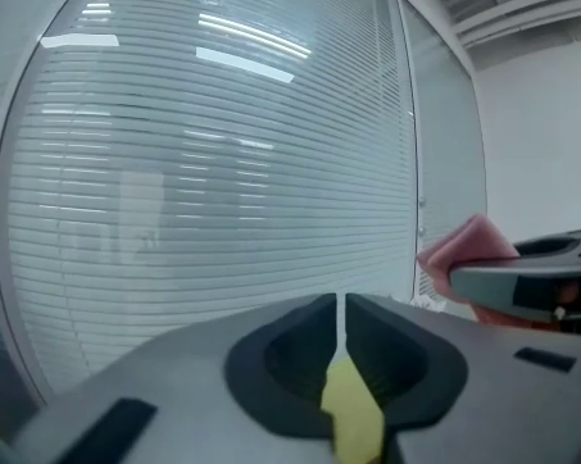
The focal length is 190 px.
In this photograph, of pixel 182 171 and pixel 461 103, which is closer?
pixel 182 171

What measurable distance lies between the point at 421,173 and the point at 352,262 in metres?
0.40

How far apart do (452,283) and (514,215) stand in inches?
58.45

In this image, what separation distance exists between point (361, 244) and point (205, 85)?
0.49 metres

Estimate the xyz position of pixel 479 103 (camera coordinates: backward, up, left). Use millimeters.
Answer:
(-818, 969, -1404)

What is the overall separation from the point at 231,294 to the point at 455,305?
3.296 feet

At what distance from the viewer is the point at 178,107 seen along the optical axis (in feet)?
0.95

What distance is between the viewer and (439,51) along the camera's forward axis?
1.917 feet

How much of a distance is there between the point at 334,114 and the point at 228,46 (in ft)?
0.93

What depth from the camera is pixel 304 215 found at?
412 millimetres

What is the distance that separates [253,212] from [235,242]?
0.07 meters

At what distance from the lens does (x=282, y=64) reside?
1.119ft

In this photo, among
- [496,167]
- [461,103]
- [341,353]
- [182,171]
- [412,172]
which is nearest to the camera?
[182,171]

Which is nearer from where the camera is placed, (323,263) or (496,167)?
(323,263)

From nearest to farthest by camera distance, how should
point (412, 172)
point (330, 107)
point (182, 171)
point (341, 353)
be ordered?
point (182, 171) → point (330, 107) → point (341, 353) → point (412, 172)

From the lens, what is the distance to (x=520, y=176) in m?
0.68

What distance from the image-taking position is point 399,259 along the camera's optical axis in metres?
0.54

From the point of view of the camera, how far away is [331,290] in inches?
18.04

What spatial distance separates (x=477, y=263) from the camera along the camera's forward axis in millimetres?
91

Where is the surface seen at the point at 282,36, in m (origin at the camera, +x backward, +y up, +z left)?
(-0.326, 0.450, 0.047)

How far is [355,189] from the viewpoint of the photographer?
455mm

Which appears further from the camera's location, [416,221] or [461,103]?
[461,103]

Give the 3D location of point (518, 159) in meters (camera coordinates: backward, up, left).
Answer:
(-0.662, 0.434, -1.492)
